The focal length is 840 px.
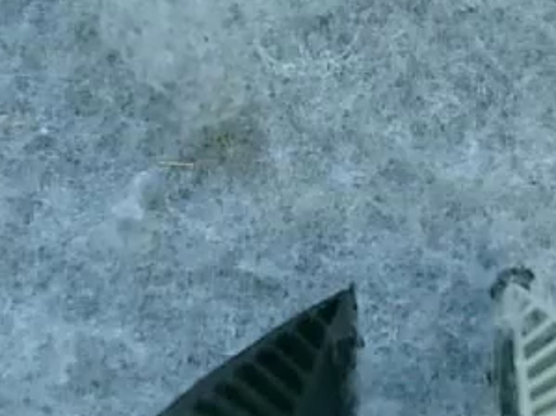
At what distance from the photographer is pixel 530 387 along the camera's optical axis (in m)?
0.100

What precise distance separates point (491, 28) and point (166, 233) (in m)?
0.063

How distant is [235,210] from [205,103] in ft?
0.062

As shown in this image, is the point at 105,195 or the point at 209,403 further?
the point at 105,195

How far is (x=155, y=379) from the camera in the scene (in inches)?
5.66

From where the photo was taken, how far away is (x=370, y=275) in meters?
0.133

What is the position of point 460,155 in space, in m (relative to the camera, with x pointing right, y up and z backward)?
(0.029, 0.008, -0.130)

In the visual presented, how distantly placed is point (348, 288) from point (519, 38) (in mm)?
48

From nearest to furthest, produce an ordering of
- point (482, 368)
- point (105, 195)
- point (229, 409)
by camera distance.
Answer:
point (229, 409), point (482, 368), point (105, 195)

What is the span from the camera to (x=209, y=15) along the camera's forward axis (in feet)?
0.473

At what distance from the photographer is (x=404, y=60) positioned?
133 millimetres

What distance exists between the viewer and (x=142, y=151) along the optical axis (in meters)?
0.147

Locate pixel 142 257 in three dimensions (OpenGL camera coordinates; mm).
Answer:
(-23, -8, -146)

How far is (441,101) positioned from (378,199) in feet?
0.061

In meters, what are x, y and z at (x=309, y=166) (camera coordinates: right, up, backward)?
(0.005, 0.007, -0.137)

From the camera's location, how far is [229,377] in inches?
4.28

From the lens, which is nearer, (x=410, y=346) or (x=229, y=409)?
(x=229, y=409)

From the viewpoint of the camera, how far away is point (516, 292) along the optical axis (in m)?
0.119

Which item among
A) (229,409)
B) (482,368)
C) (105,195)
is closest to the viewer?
(229,409)

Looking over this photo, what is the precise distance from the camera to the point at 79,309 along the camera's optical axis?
14.9 cm

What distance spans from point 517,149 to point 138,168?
0.209 feet
